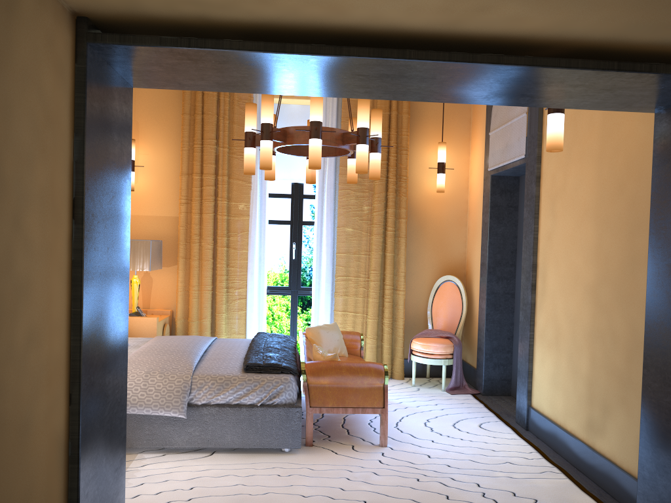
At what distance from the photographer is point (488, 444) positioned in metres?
4.25

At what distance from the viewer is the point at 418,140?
21.0 ft

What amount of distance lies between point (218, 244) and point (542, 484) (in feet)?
12.7

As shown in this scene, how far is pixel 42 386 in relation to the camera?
183 centimetres

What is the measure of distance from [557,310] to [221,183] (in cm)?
355

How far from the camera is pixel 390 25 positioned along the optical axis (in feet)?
6.62

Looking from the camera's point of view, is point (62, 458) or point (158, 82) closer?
point (62, 458)

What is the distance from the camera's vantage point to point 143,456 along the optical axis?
12.5 ft

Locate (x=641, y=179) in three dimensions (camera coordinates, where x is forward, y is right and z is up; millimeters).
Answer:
(3247, 1708, 469)

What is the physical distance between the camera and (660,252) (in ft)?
8.87

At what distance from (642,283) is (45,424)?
9.77 ft

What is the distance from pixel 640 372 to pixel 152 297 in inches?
187

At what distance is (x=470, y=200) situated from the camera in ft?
21.0

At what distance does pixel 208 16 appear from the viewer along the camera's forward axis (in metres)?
1.99

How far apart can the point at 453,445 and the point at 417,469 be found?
0.60 m

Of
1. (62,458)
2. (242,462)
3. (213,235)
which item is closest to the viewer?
(62,458)

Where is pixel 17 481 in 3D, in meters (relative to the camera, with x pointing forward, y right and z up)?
(1.68, -0.92, -0.63)

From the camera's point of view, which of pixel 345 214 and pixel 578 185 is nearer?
pixel 578 185

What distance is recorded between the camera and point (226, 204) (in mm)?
6073

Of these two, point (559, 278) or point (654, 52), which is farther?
point (559, 278)

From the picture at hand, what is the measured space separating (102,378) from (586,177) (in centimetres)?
320

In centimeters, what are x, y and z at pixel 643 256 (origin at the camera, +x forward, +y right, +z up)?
(321, 170, 4)

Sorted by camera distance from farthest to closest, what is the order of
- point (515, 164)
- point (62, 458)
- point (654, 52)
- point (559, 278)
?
point (515, 164), point (559, 278), point (654, 52), point (62, 458)
